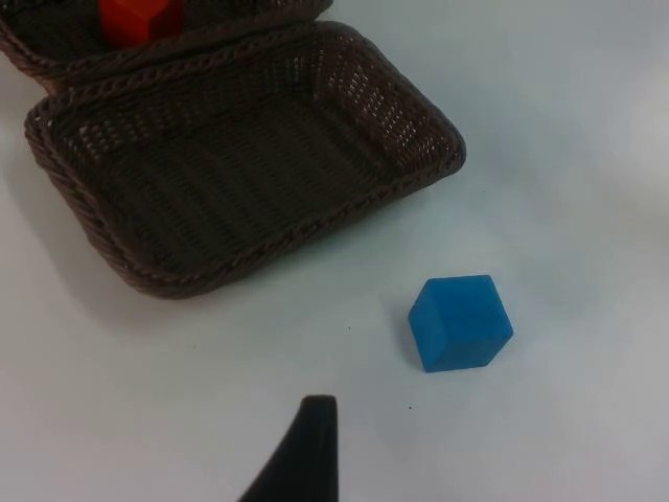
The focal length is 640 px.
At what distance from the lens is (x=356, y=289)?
0.490m

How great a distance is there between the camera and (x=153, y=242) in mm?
459

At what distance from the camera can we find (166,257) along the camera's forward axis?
17.84 inches

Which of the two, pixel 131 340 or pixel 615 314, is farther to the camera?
pixel 615 314

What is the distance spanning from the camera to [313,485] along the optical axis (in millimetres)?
83

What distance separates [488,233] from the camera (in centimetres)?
55.1

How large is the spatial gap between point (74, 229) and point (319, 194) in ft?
0.611

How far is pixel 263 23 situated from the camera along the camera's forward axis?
55.1cm

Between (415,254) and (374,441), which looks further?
(415,254)

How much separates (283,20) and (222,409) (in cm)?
34.1

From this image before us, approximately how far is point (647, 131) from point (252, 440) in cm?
53.6

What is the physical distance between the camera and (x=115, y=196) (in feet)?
1.565

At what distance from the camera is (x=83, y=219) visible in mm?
404

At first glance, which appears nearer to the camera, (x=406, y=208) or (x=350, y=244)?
(x=350, y=244)

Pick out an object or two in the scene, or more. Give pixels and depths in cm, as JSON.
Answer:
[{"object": "blue cube", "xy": [460, 323], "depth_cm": 42.8}]

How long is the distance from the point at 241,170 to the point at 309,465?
45.0 cm

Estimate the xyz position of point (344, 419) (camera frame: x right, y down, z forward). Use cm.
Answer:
(0.4, 10.4, 42.5)

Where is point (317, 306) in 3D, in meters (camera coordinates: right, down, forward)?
(-0.016, 0.032, 0.473)
